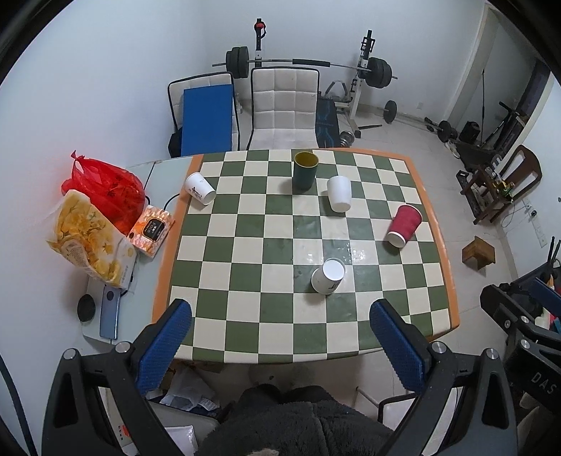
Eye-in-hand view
From the viewpoint of this photo, the point at <388, 97> is 218.6 cm away.
Depth-wise, of the point at <113, 274> and the point at <257, 119>, the nearer is the point at <113, 274>.
Looking through the camera, the point at <400, 162> is about 81.0 cm away.
The depth of the point at <341, 352> is 46.4 cm.
The depth of the point at <372, 147> is 201.3 cm.
The distance from the camera to the point at <145, 253> is 54.6 cm.
The distance of the point at <257, 119> from the point at <113, 274> is about 123.7 cm.
